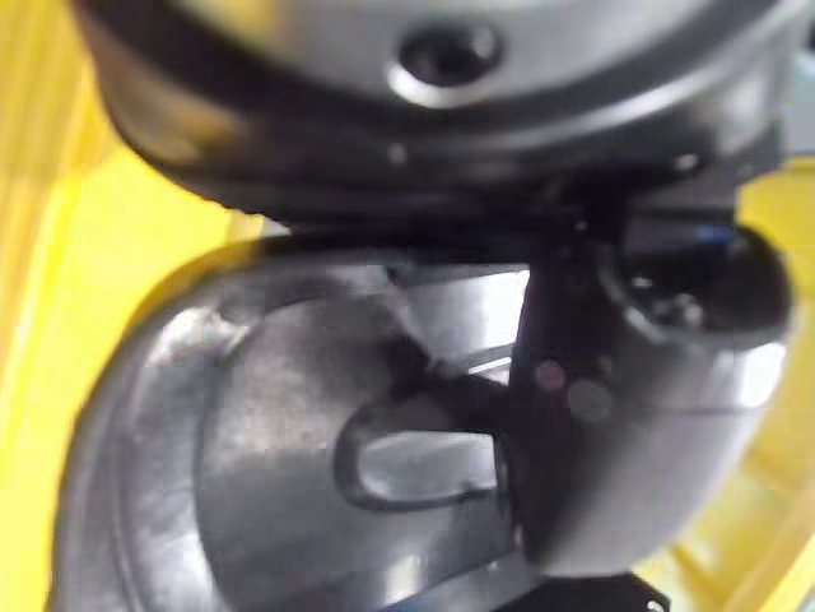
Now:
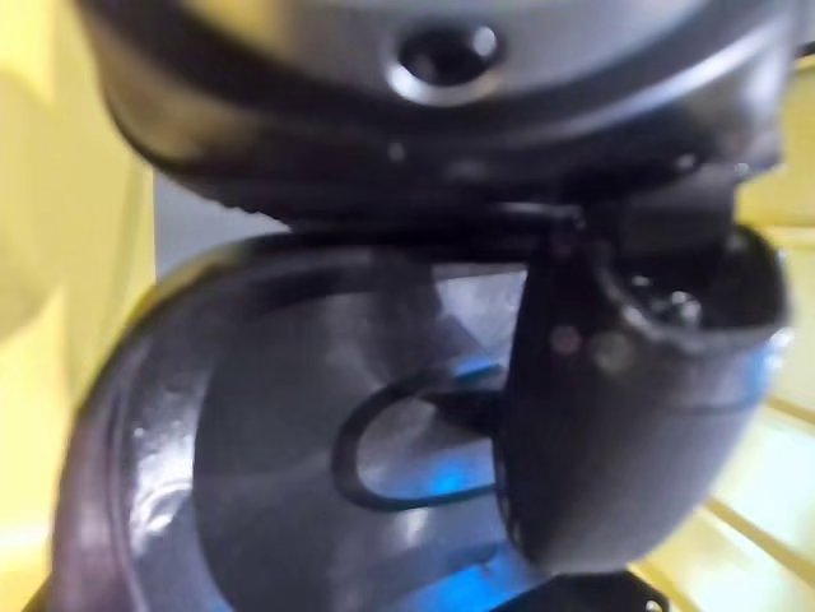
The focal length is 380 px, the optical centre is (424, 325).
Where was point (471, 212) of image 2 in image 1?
on the gripper
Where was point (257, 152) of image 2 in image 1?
on the gripper
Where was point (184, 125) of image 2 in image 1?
on the gripper
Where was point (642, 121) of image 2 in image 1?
on the gripper
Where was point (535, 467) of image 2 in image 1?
on the gripper
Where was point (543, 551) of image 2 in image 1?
on the gripper
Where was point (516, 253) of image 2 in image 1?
on the gripper
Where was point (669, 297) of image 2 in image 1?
on the gripper
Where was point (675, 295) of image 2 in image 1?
on the gripper
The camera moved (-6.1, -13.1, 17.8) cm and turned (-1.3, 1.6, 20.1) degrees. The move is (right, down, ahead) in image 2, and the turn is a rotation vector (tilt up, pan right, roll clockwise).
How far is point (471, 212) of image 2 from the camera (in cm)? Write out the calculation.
In image 1: it moves with the camera, so can't triangulate
Estimated depth ≈ 5.9 cm
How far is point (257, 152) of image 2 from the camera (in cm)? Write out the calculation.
In image 1: it moves with the camera, so can't triangulate
Estimated depth ≈ 5.1 cm
